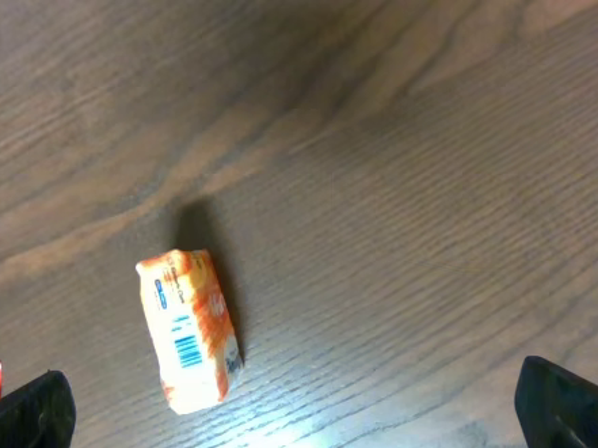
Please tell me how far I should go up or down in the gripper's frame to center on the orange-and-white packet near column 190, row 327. 5.0 cm down
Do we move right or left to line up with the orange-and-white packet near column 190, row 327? left
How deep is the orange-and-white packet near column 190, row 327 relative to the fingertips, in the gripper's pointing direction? ~9.8 cm
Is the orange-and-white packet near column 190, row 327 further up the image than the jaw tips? yes
